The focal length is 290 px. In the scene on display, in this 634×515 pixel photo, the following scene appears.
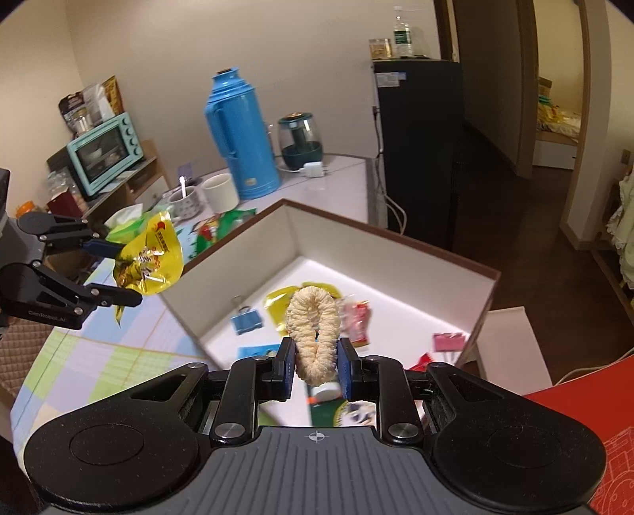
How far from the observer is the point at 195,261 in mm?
386

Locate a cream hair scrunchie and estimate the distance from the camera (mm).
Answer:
[313,332], 148 mm

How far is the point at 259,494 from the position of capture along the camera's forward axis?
3.9cm

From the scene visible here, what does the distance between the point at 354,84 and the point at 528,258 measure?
1.336m

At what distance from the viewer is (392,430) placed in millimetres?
58

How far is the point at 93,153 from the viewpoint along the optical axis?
1.069 meters

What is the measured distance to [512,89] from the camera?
69.78 inches

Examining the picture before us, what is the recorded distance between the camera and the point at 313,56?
998 millimetres

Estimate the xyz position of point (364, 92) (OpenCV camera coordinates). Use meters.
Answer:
(0.203, -0.778, 1.080)

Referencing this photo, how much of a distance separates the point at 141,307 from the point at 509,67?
9.793 ft

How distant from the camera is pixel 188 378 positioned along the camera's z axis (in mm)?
81

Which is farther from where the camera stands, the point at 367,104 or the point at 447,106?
the point at 367,104

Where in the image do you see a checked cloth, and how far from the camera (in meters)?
[99, 356], 0.431 meters

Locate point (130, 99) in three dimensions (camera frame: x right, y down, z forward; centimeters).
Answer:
(-100.8, -94.8, 115.9)

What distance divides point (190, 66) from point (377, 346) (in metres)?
1.445

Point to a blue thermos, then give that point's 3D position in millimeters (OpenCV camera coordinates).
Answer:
(237,134), at (-195, -345, 653)

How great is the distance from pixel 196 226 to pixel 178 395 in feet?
1.867

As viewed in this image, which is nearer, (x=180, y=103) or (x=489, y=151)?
(x=180, y=103)

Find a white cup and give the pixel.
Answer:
(220, 192)

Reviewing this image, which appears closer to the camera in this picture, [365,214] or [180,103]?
[365,214]

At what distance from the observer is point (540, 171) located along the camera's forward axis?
212.8cm

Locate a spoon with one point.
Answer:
[183,187]
